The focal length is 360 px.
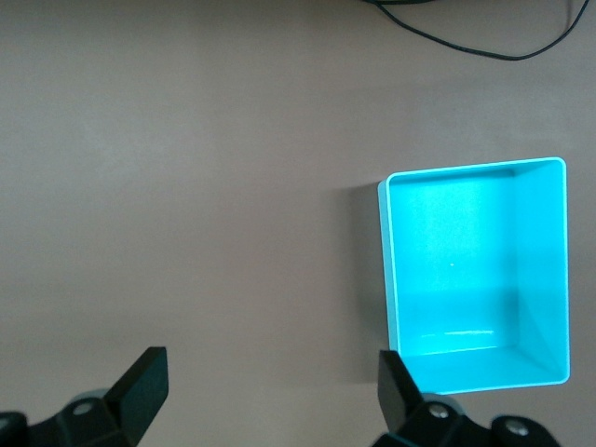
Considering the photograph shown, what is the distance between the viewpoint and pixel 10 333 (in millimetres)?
606

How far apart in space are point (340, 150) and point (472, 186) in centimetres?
22.1

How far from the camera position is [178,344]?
60.8cm

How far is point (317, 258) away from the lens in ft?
1.938

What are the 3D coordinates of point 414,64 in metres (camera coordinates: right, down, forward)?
(0.178, -0.249, 0.557)

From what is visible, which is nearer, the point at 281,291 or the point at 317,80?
the point at 317,80

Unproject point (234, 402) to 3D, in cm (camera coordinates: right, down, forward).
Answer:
(-11.4, 30.7, 61.9)

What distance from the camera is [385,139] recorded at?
56.9 centimetres

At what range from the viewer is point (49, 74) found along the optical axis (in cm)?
56.0

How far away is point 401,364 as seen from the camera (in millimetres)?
133

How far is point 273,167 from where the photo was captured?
0.575 meters

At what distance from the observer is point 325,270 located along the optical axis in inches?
23.35

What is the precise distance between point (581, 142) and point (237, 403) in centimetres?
71.3

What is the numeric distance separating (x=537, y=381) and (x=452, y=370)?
0.374 feet

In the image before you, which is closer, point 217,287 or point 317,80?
point 317,80

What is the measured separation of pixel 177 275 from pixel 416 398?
21.19 inches

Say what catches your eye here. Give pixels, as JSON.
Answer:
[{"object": "cable", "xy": [469, 50]}]
